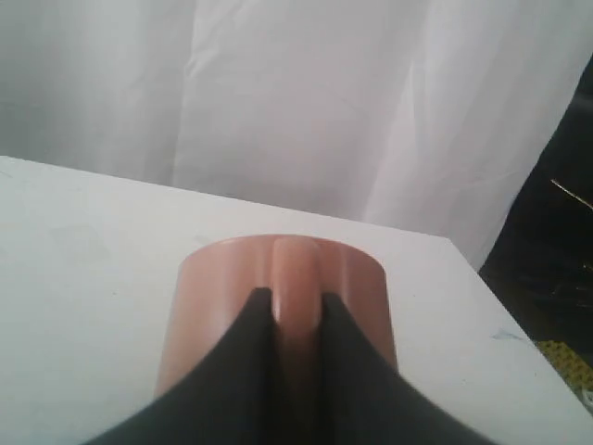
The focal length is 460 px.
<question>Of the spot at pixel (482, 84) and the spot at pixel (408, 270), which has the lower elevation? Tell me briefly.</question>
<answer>The spot at pixel (408, 270) is lower.</answer>
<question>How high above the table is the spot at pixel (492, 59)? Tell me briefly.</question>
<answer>Its height is 7.4 inches.</answer>
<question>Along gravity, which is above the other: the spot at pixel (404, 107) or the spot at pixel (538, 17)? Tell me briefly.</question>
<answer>It's the spot at pixel (538, 17).</answer>
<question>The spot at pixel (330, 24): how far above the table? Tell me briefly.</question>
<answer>Its height is 7.0 inches.</answer>
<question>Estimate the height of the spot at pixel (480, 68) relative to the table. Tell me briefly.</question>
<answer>It's 6.9 inches up.</answer>
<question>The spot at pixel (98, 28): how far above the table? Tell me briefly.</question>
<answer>Its height is 4.5 inches.</answer>
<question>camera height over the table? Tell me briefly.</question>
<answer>The camera is at 7.8 inches.</answer>
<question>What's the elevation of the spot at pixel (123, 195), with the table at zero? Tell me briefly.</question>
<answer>Its height is 0.0 inches.</answer>
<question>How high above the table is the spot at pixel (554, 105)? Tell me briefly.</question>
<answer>Its height is 6.2 inches.</answer>
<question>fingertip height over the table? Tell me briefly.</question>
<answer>I'd estimate 4.7 inches.</answer>
